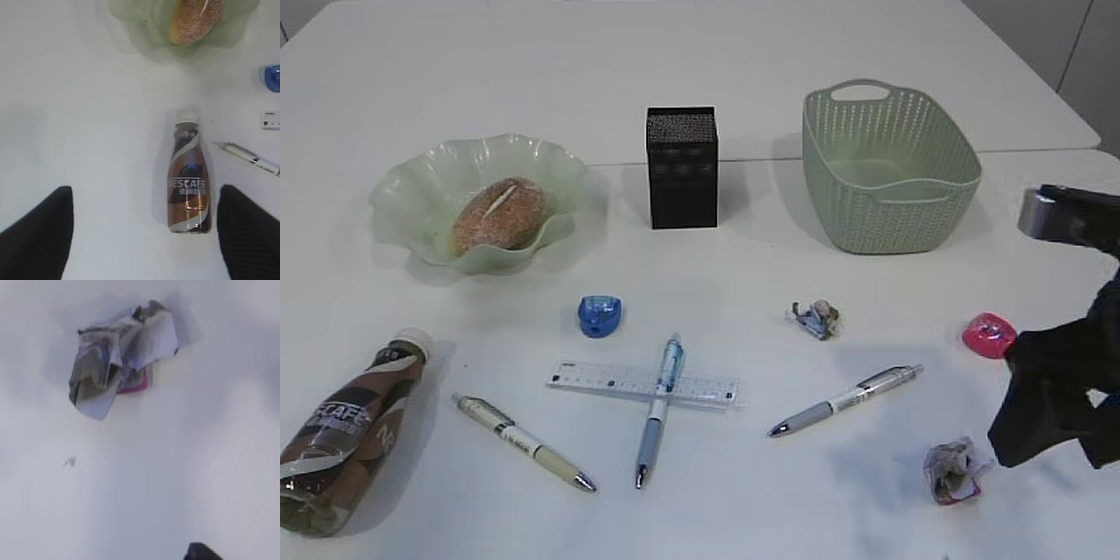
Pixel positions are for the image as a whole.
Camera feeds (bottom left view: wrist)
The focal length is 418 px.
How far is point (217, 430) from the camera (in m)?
0.209
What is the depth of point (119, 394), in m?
0.216
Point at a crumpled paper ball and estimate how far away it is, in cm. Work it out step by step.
Position in the image: (117, 356)
Opposite edges: (68, 390), (172, 316)
Size in pixels = √((172 - 68)² + (390 - 316)²) = 128 px
Real size ≈ 5.8 cm
Depth = focal length × real size / size in pixels = 418 × 5.8 / 128 = 18.9 cm
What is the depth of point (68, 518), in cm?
24.4
